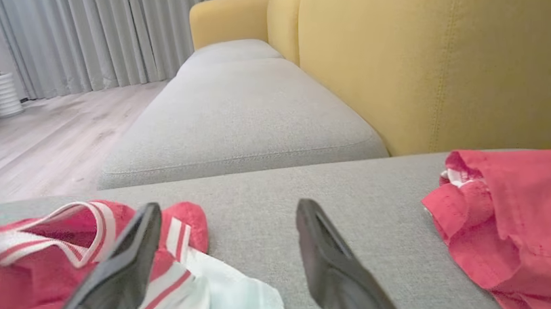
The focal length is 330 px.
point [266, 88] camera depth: 91.5 centimetres
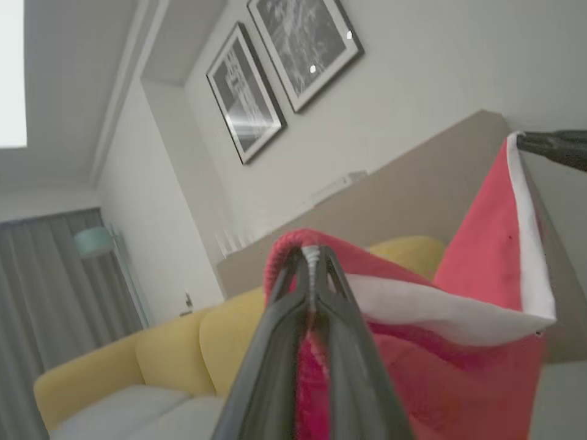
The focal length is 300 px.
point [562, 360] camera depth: 64.6 centimetres
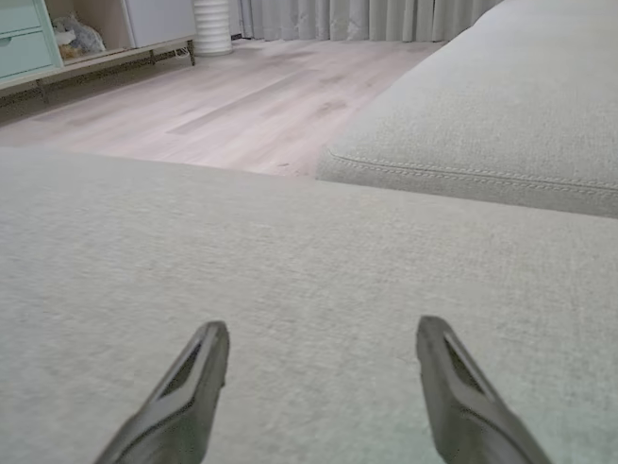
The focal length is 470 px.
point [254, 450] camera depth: 11.9 centimetres
